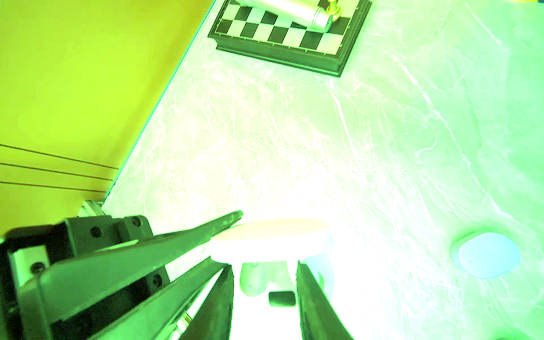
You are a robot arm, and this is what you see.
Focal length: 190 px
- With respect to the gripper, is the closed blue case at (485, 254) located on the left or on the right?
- Relative to the gripper, the closed blue case at (485, 254) is on the right.
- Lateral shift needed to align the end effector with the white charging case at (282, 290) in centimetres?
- Compared with the fingertips, the white charging case at (282, 290) sits off to the side by 0.8 centimeters right.
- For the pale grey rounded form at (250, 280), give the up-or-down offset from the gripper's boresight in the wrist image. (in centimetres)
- On the wrist cam picture, the pale grey rounded form at (250, 280) is away from where the fingers aim, vertically, by 0.9 centimeters down.
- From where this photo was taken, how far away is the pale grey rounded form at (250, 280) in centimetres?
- The pale grey rounded form at (250, 280) has a depth from the camera of 10.2 centimeters.
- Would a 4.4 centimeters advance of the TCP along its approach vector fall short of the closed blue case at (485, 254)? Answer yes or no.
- yes
